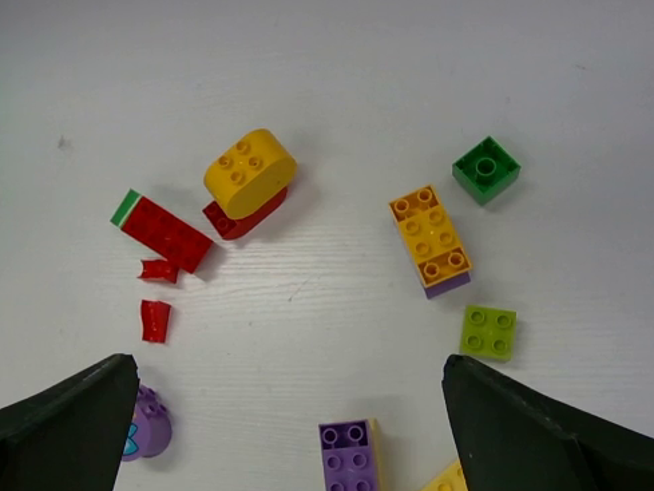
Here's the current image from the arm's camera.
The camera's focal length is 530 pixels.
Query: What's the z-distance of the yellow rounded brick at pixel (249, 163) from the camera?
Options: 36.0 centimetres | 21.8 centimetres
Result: 36.0 centimetres
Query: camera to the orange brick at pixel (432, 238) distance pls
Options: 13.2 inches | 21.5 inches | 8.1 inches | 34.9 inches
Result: 13.2 inches
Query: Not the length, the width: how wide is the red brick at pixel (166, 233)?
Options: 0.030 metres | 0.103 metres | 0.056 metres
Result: 0.030 metres
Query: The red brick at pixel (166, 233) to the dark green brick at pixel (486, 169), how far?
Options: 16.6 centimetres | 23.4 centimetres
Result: 23.4 centimetres
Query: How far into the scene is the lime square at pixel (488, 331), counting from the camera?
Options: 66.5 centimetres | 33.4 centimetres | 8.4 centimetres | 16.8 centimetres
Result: 33.4 centimetres
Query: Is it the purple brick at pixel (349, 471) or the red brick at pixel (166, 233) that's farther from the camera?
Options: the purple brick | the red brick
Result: the red brick
